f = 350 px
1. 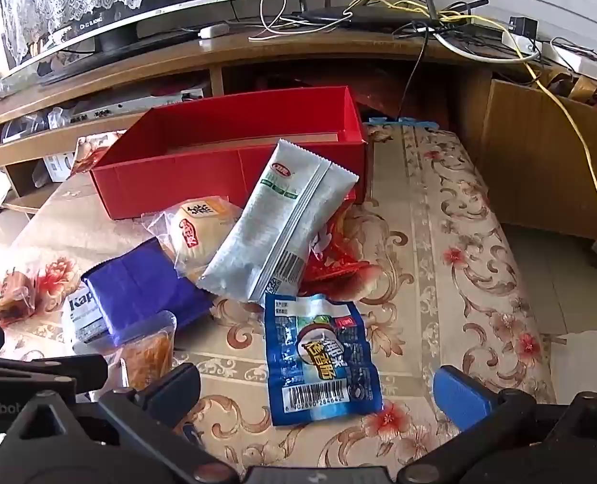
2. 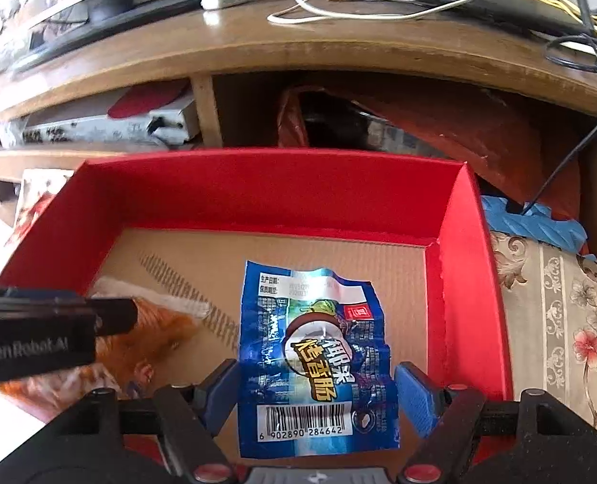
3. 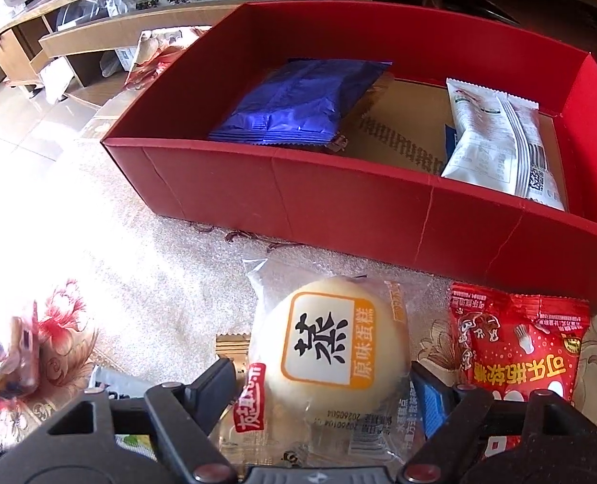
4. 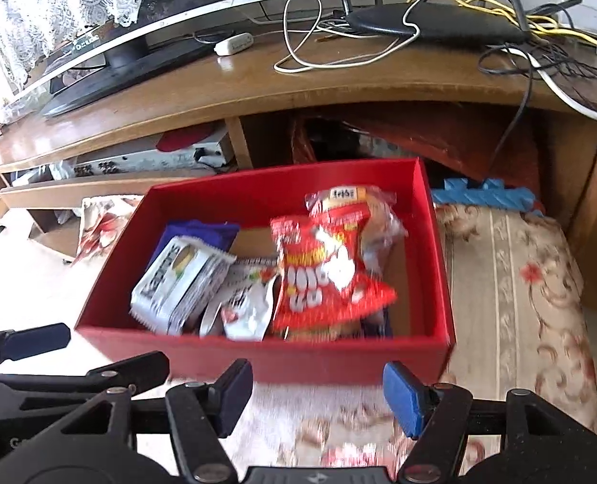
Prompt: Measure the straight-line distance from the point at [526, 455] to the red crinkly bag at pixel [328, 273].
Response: 192mm

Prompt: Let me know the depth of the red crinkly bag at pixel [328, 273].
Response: 239mm

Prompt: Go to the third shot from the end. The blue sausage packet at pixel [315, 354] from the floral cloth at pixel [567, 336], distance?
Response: 171mm

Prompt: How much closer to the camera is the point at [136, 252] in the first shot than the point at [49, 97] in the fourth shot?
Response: 530mm

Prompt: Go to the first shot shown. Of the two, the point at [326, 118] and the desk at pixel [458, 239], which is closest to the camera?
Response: The desk at pixel [458, 239]

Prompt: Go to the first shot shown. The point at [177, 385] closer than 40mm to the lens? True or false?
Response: False

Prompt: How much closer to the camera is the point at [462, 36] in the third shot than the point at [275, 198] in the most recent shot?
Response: 141mm

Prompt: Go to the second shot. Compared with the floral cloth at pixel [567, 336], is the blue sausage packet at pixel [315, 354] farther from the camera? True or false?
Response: False

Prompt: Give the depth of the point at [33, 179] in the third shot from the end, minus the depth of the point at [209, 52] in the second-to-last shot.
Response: 120mm

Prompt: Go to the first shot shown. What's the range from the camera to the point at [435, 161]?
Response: 401mm

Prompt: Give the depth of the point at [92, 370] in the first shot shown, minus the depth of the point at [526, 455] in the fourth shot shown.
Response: 91mm

